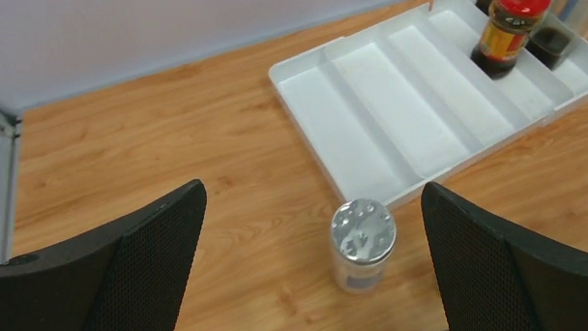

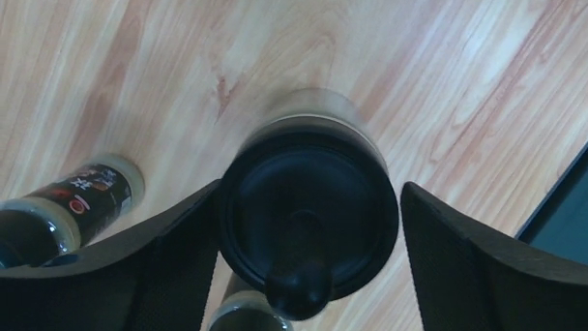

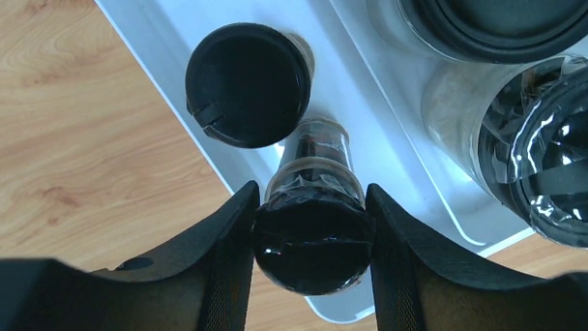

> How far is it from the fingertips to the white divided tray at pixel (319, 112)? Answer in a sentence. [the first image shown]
Measured from the fingertips, the white divided tray at pixel (319, 112) is 0.424 m away.
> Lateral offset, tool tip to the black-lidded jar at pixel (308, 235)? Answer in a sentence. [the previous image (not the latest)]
The horizontal offset in the image from the tool tip to the black-lidded jar at pixel (308, 235) is 0.001 m to the left.
